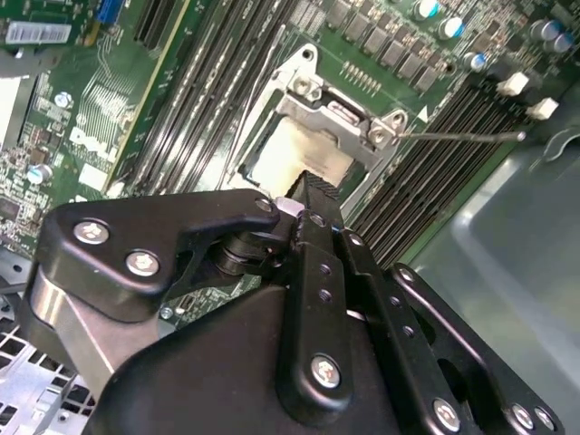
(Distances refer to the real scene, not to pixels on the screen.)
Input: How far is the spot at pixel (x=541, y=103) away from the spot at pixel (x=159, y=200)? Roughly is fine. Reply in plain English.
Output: 0.18 meters
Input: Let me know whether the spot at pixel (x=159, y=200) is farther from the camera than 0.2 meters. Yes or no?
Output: No
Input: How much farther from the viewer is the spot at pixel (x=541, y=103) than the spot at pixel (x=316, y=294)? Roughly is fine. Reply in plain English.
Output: 0.08 meters behind.
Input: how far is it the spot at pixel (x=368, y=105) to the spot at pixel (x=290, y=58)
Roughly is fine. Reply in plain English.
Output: It's about 0.05 meters.
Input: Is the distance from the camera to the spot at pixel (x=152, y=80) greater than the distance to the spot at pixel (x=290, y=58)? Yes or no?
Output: No
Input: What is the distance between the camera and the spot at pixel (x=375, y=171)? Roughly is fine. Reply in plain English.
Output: 0.20 meters or so.
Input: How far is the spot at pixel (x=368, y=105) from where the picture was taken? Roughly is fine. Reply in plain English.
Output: Roughly 0.18 meters.
